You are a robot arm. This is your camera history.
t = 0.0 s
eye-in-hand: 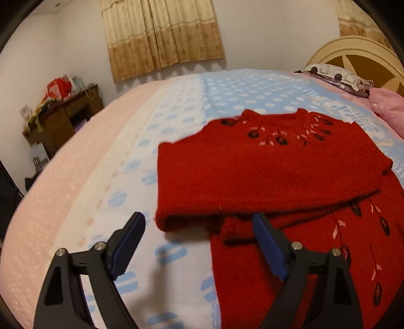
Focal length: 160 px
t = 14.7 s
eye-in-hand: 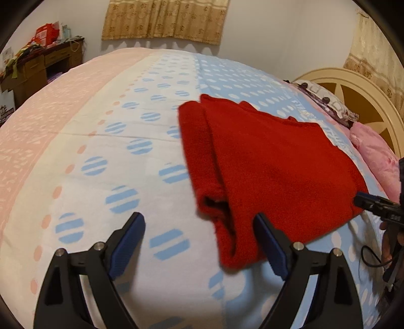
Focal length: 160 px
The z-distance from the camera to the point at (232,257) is 10.0 cm.
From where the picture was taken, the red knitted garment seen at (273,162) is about 15.2 cm away.
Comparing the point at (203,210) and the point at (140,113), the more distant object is the point at (140,113).
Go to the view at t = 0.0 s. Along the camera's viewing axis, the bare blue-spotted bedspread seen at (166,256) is 12.8 cm out.
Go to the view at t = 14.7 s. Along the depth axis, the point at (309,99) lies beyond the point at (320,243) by 67.7 cm.
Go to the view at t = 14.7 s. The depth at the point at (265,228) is 8.9 cm.
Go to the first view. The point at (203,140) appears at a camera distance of 24.7 cm.
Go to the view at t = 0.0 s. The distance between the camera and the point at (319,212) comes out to 11.7 cm.
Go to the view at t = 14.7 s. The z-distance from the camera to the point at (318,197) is 14.3 cm.
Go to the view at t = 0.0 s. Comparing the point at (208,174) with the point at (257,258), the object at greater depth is the point at (208,174).
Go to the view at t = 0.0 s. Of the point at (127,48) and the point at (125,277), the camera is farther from the point at (127,48).
